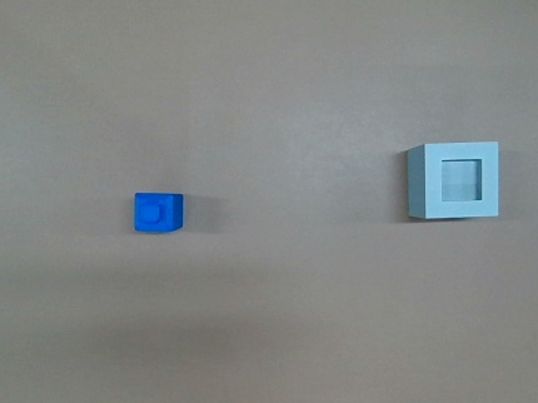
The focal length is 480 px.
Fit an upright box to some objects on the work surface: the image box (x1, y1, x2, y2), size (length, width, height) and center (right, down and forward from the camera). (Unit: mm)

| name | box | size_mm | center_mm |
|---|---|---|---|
| small blue block | [134, 193, 184, 233] | [51, 46, 70] | [-136, 14, 623] |
| light blue square block | [408, 141, 499, 219] | [96, 88, 85] | [228, -26, 608] |

